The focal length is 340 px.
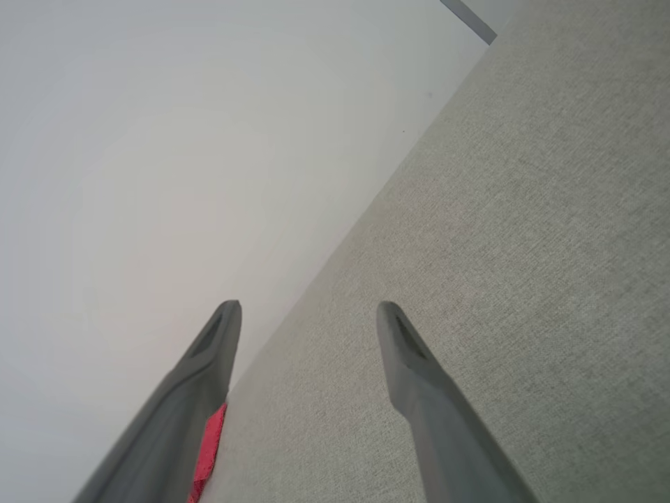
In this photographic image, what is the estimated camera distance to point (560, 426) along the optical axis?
14.2cm

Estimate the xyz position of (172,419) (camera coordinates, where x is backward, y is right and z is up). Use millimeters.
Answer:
(-67, -33, -34)

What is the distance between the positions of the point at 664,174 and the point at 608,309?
62 millimetres

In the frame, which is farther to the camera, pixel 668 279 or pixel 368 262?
pixel 368 262

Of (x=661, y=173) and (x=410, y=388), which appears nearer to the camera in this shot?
(x=410, y=388)

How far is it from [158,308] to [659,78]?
759mm

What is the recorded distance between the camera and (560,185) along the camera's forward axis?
0.625 ft

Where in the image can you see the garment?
(211, 440)

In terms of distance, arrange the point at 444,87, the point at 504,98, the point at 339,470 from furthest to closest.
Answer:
the point at 444,87
the point at 504,98
the point at 339,470

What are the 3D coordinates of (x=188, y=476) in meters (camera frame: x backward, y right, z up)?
(-0.067, -0.030, -0.046)

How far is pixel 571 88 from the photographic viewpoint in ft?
0.710

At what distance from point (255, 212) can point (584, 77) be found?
19.44 inches

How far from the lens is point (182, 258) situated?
636 millimetres

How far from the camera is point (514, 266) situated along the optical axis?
192 millimetres

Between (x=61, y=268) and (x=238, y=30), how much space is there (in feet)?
1.778

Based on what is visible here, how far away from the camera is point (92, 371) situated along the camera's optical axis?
2.463 feet

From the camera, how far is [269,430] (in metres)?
0.350

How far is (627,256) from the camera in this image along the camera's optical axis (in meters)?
0.148
